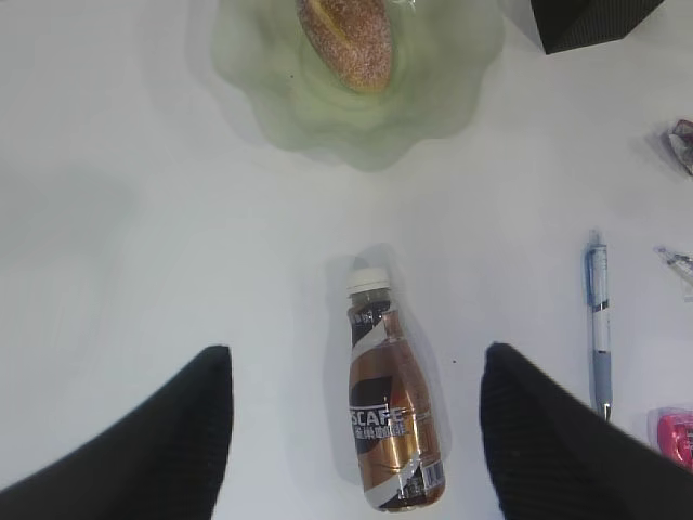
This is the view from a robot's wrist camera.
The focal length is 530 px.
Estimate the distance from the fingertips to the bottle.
The Euclidean distance from the gripper fingertips to the bottle is 25.6cm.
